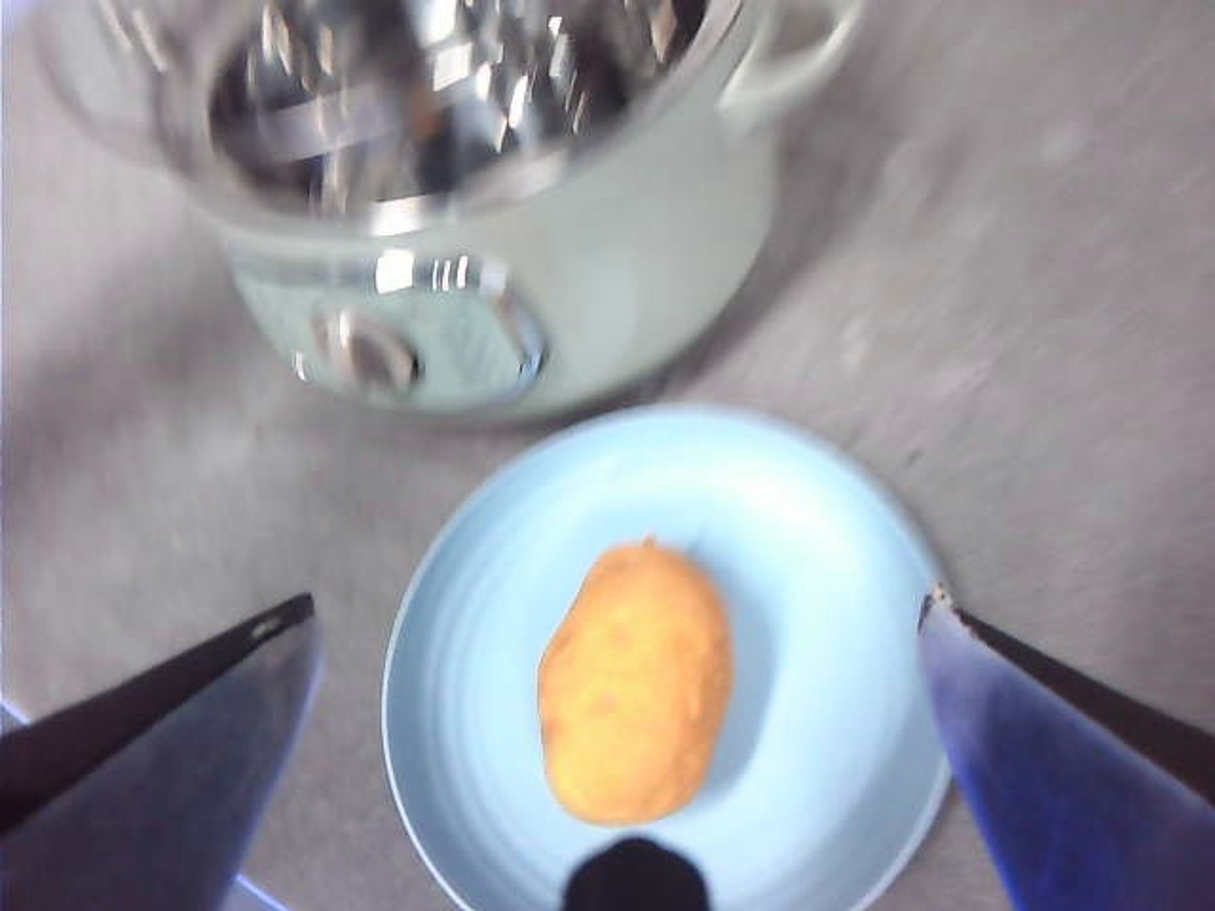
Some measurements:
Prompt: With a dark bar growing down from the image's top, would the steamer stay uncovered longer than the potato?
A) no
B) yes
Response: A

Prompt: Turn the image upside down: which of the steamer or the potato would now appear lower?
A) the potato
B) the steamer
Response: B

